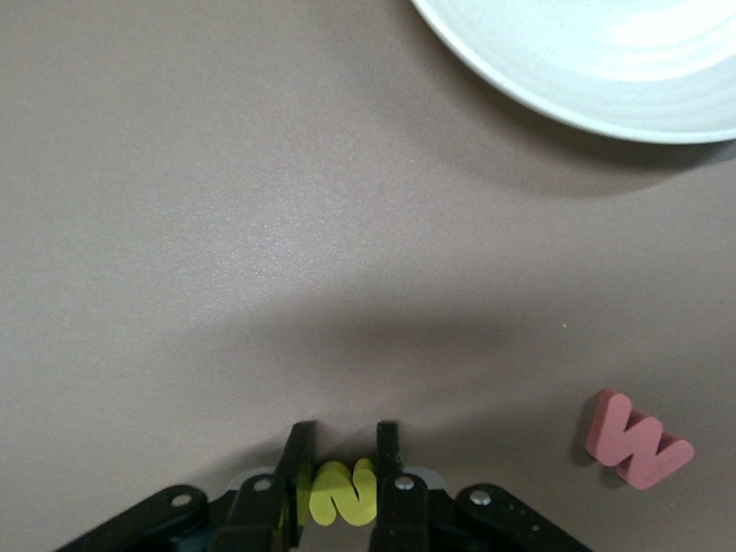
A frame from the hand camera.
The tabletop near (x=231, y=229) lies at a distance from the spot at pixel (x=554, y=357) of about 12.4 cm.
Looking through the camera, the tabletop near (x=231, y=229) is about 15.7 cm away.
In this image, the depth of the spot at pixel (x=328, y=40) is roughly 15.8 cm.
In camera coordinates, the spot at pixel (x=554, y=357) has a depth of 16.0 cm.
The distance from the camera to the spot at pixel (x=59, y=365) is 15.5 cm.
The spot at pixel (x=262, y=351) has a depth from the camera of 15.7 cm.
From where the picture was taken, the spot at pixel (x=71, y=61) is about 15.5 cm away.
